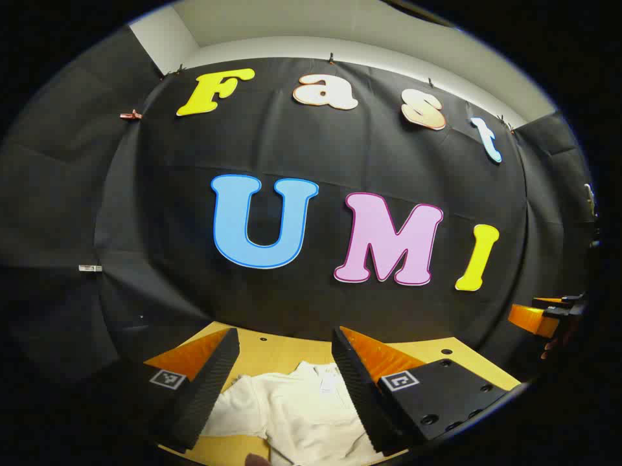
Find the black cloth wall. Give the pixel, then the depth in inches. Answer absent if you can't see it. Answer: (328, 162), 24 inches
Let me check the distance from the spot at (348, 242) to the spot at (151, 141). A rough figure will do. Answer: roughly 34 inches
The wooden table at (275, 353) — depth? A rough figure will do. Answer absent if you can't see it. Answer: roughly 22 inches
